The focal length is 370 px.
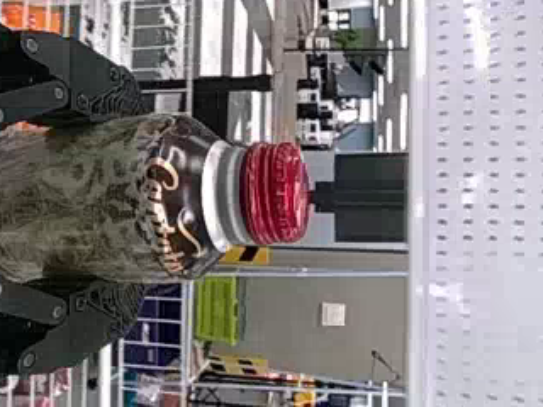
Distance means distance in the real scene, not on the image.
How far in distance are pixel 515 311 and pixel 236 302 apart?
1.558 meters

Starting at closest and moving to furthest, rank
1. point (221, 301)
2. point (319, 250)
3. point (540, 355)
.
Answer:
point (540, 355), point (221, 301), point (319, 250)

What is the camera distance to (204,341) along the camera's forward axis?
71.81 inches

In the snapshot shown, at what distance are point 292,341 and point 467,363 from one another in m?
1.748

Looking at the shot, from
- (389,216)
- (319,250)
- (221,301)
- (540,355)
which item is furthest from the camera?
(319,250)

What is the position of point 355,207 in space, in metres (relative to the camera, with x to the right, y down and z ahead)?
(0.298, 0.015, 1.296)

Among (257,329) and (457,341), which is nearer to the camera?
(457,341)

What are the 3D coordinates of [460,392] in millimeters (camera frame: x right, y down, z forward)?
(190, 190, 362)

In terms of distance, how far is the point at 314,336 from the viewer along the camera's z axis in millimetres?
1983

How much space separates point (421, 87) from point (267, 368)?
1901mm

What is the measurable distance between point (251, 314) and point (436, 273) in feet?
5.926

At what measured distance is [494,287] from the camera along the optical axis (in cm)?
36.2

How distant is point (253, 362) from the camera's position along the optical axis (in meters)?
1.998

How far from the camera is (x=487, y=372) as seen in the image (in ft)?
1.178

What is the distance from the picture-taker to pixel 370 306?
1.931 metres

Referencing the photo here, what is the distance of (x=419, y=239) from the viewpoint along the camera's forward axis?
0.374 m

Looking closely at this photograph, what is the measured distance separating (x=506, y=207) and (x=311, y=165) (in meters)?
1.692

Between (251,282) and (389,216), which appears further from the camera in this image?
(251,282)

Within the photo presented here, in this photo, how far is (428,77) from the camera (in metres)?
0.373

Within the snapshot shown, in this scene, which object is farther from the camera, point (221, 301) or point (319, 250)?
point (319, 250)

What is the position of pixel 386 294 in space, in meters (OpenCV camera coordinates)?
(0.602, 0.477, 1.915)

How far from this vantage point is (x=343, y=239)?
1358 mm

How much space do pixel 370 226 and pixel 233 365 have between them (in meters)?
1.215
